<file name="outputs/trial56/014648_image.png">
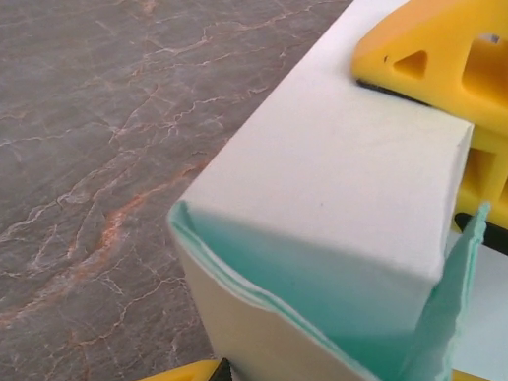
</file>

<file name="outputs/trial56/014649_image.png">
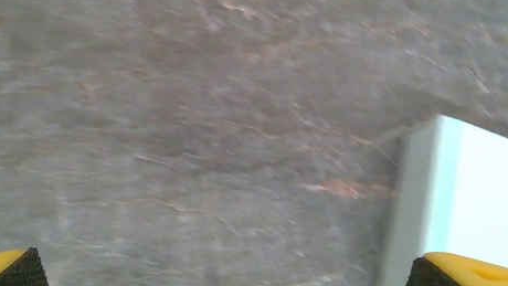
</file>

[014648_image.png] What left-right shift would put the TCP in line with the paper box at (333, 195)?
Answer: My estimate is 3mm right.
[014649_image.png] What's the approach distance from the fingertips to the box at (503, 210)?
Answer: About 103mm along the axis.
